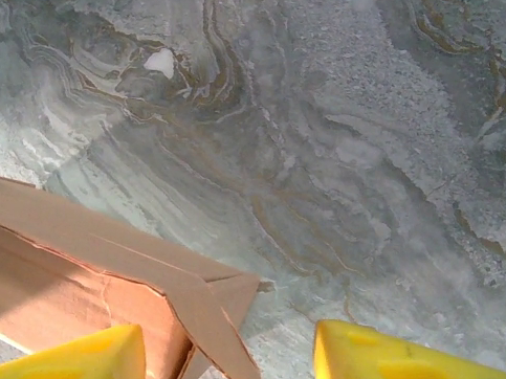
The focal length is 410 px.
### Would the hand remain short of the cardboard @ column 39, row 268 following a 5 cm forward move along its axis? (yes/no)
No.

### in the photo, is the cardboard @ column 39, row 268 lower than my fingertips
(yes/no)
No.

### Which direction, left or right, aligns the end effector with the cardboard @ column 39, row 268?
Left.

